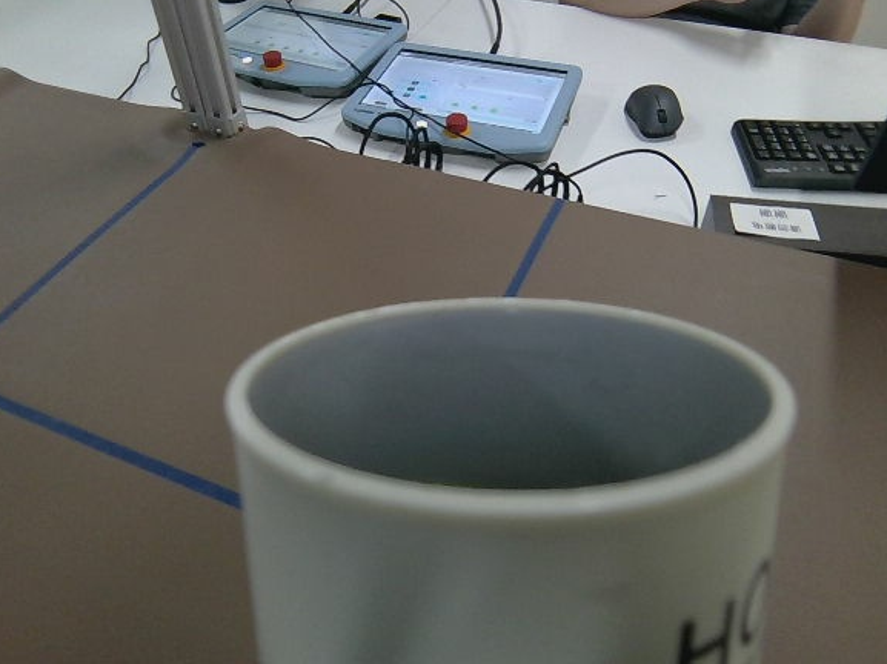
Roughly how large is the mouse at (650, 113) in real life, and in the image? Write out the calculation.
True size ≈ 6.6 cm
Opposite edges: (636, 125), (675, 95)
Size in pixels = √((675 − 636)² + (125 − 95)²) = 49 px
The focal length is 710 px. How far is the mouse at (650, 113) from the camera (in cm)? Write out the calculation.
Depth = focal length × true size / size in pixels = 710 × 6.6 / 49 = 95.6 cm
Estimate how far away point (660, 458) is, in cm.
12.9
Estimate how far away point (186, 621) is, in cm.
42.3
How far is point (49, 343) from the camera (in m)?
0.59
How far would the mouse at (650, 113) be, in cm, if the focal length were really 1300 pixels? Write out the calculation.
Depth = focal length × true size / size in pixels = 1300 × 6.6 / 49 = 175.1 cm
